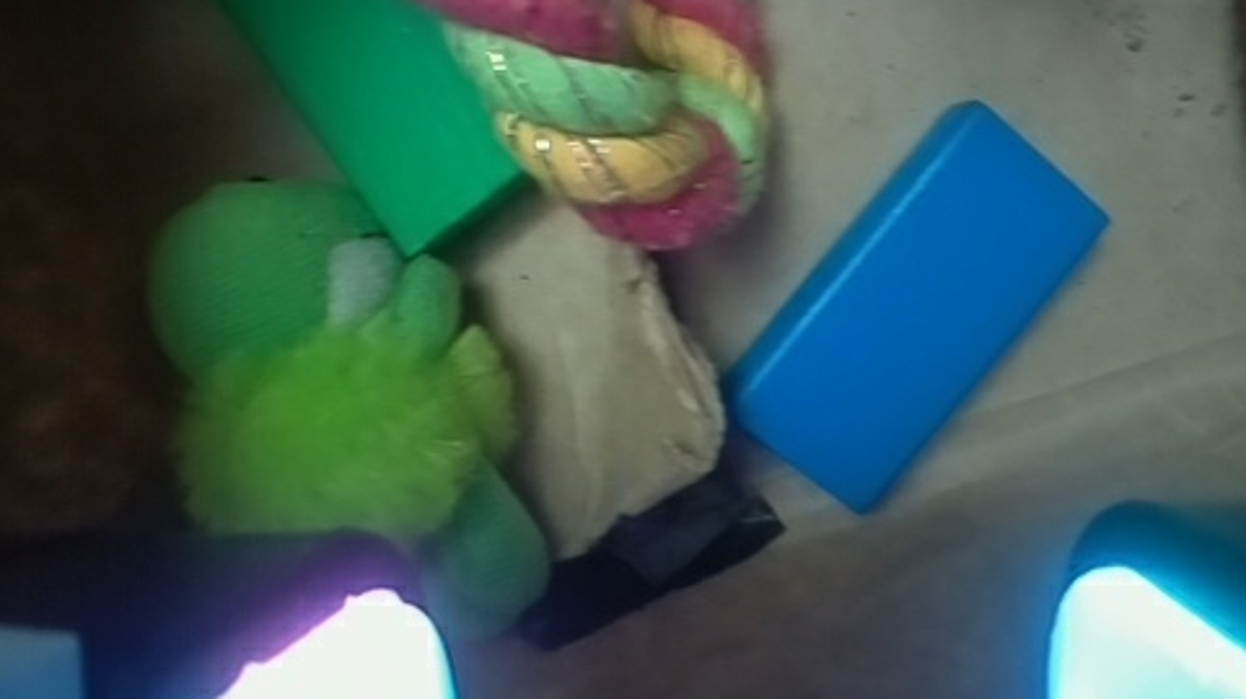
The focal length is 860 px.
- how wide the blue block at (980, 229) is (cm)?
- Maybe 3.2 cm.
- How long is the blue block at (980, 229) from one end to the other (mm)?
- About 63 mm.
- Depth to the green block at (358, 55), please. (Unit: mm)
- 122 mm, roughly.
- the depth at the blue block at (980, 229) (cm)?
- Close to 13.5 cm.
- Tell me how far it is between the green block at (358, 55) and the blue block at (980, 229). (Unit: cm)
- Best guess: 9.8 cm.
